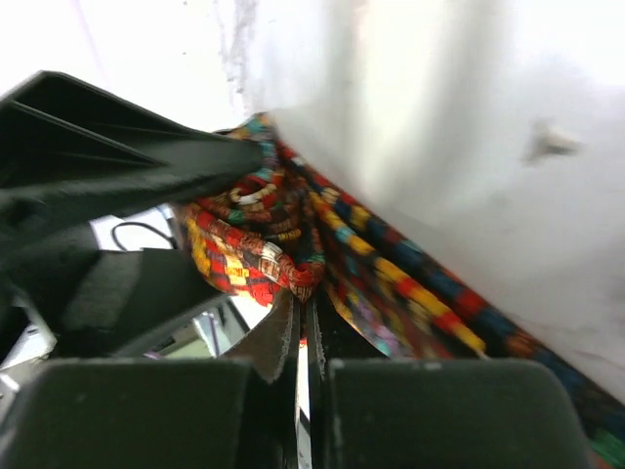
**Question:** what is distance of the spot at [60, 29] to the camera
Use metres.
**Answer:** 0.556 metres

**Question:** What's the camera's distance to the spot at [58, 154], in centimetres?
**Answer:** 12.3 centimetres

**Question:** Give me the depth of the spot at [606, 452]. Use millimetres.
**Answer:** 74 millimetres

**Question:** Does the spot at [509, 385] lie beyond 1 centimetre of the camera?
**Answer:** yes

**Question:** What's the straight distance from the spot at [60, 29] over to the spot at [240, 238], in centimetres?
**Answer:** 63.0 centimetres

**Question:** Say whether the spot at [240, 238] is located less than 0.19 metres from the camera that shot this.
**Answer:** yes

